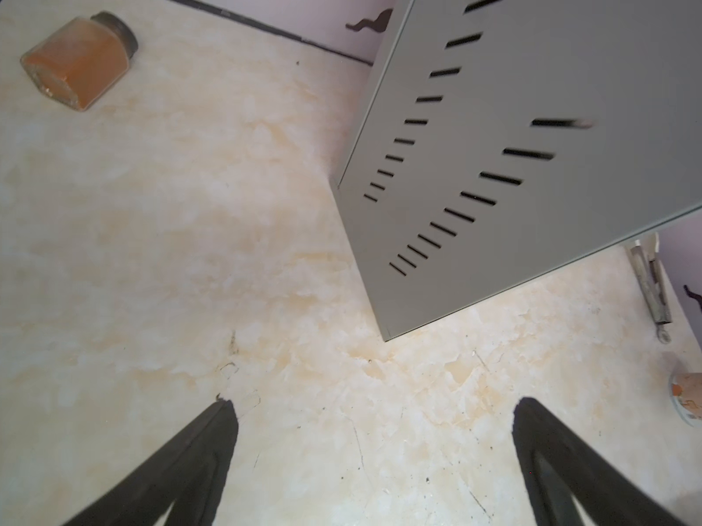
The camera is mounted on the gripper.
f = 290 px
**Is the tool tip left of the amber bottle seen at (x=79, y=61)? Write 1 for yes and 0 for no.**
0

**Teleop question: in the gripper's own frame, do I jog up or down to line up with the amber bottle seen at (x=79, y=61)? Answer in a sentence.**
For pointing at the amber bottle seen at (x=79, y=61), the required vertical shift in the gripper's own frame is up.

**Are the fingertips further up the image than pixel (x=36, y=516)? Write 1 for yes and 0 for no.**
1.

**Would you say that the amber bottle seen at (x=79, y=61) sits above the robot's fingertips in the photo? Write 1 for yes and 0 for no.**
1.

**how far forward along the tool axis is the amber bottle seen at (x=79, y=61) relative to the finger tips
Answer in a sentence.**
The remaining forward travel before the fingers are even with the amber bottle seen at (x=79, y=61) is 29.3 centimetres.

